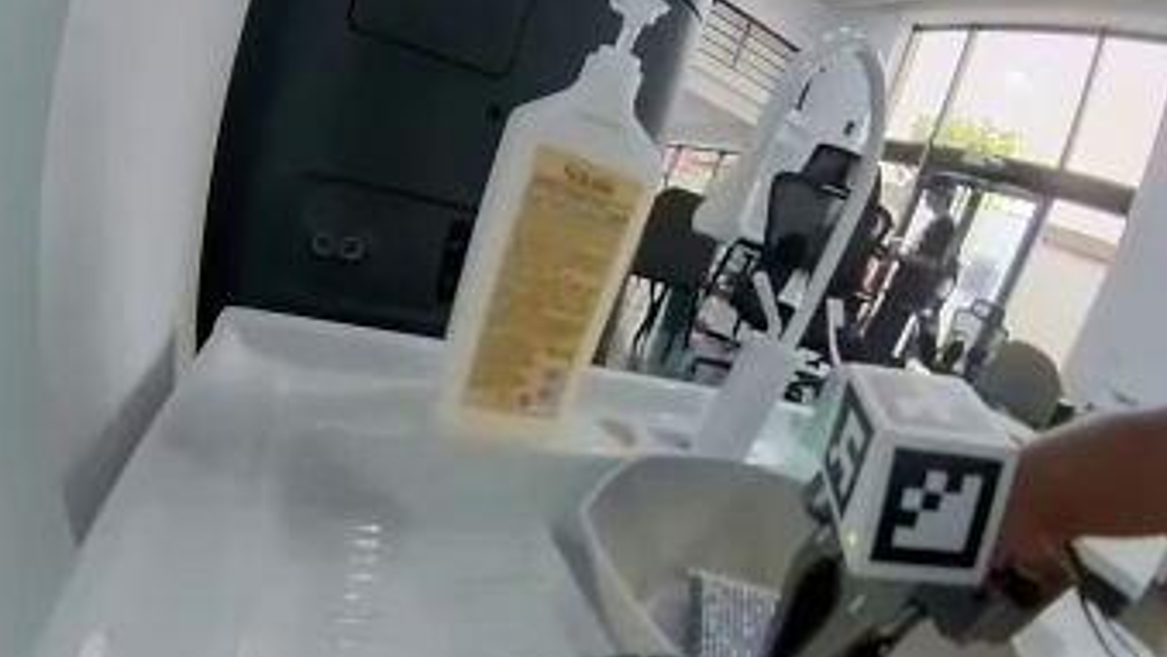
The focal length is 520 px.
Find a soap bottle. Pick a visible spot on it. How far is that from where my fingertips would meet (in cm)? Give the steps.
Where the fingertips would meet: at (666, 637), depth ≈ 11.0 cm
Soap bottle: at (569, 190), depth ≈ 29.6 cm
Forward = object depth − fingertip depth = 29.6 − 11.0 = 18.6 cm
Right of the fingertips ≈ -4.5 cm
Down from the fingertips ≈ -17.8 cm
Distance = √(forward² + right² + down²) = √(18.6² + (-4.5)² + (-17.8)²) = 26.1 cm
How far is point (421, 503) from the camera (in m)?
0.344
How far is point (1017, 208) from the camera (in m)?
4.409
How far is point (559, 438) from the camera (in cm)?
39.6
